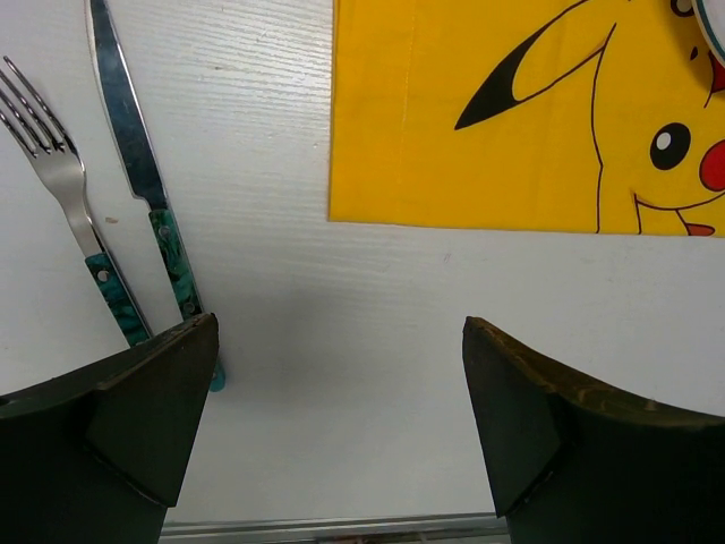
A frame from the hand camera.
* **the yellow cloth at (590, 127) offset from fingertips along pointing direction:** 16.6 centimeters.
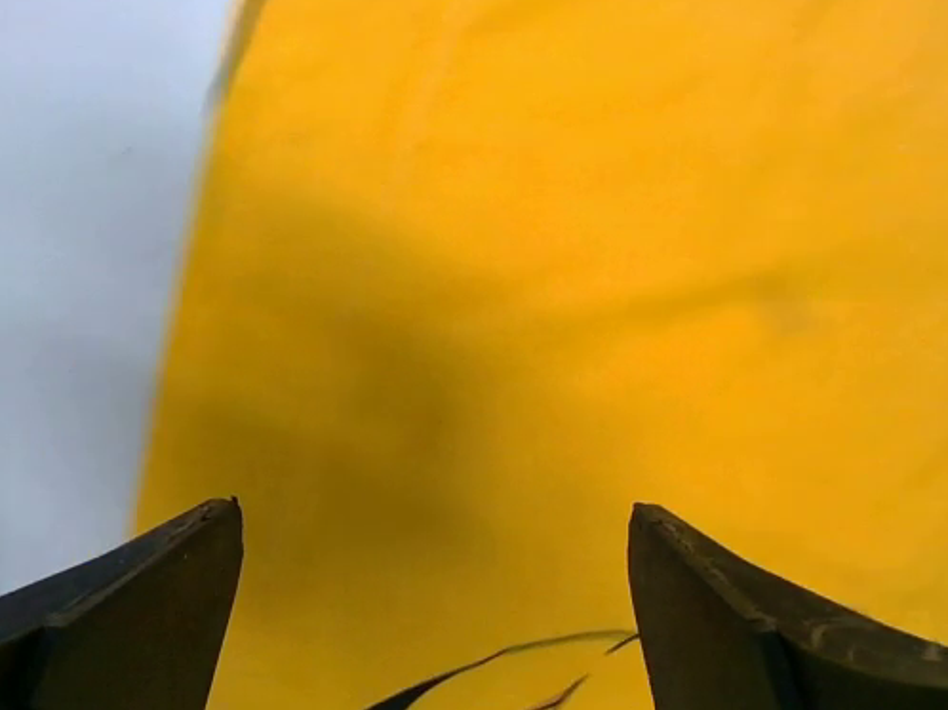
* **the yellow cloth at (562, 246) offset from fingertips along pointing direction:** 10.7 centimeters.
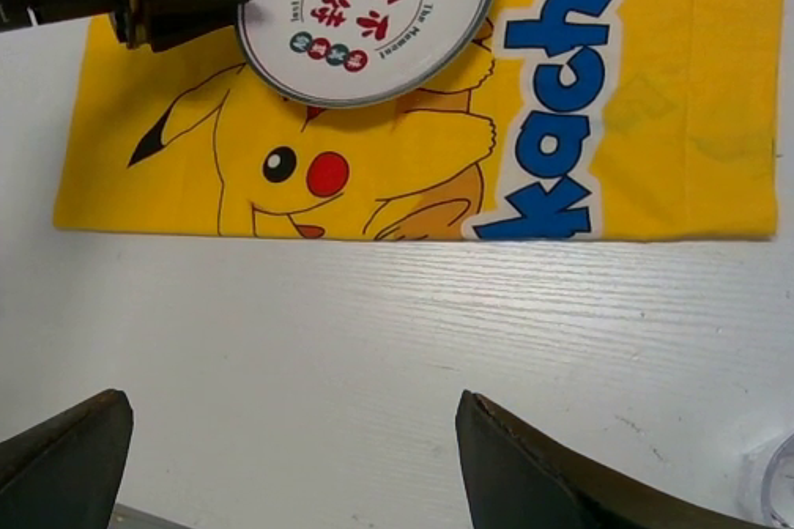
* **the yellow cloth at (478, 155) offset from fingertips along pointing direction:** 28.4 centimeters.
